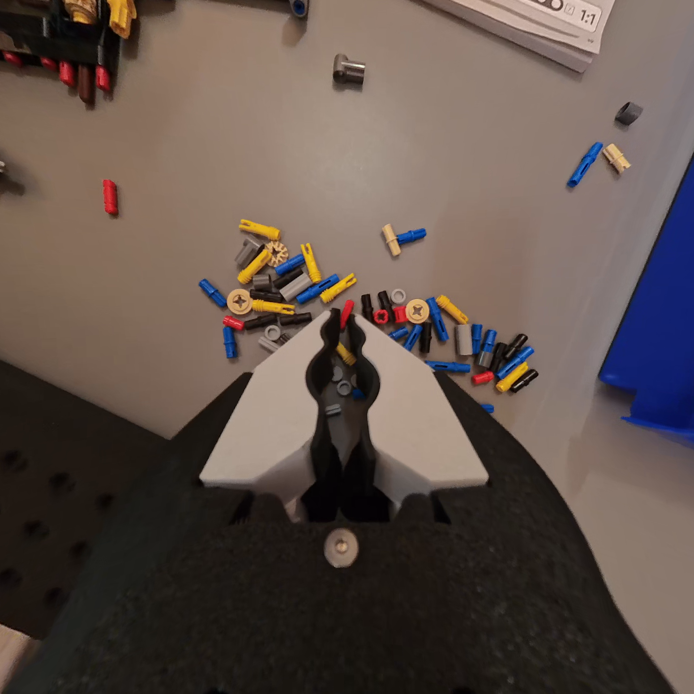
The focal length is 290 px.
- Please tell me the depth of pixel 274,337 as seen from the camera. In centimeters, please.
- I'd say 15.1 cm.
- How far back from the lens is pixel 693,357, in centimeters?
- Around 12.1 cm.
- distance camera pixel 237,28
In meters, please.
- Roughly 0.145 m from the viewpoint.
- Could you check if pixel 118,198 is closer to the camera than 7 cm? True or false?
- False.
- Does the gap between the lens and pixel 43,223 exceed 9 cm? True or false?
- True.
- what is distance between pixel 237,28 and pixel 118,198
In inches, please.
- Straight line: 4.1 in.
